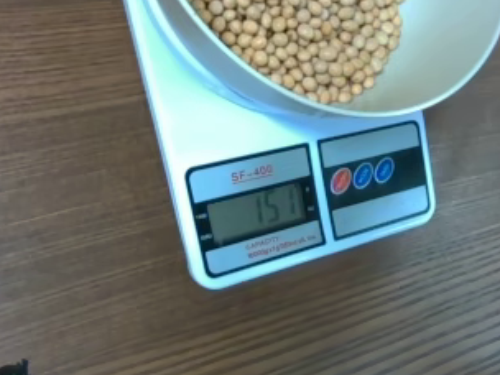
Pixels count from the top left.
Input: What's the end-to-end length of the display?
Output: I'd guess 4.9 cm.
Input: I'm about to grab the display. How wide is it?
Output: About 2.0 cm across.
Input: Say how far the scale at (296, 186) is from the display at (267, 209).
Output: About 2.0 cm, straight-line.
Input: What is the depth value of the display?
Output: Maybe 27.3 cm.
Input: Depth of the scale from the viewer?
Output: I'd estimate 27.9 cm.
